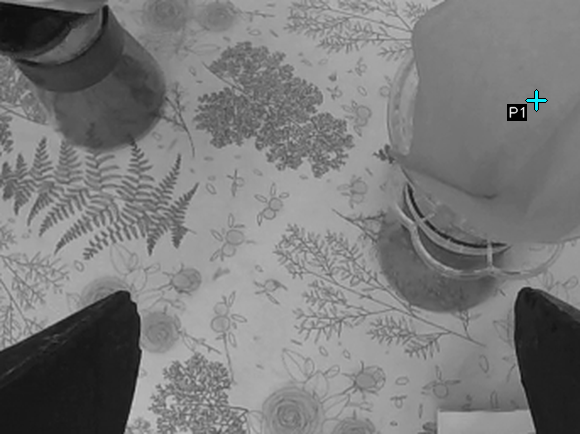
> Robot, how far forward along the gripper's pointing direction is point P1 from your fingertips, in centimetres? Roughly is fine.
15
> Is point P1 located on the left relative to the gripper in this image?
no
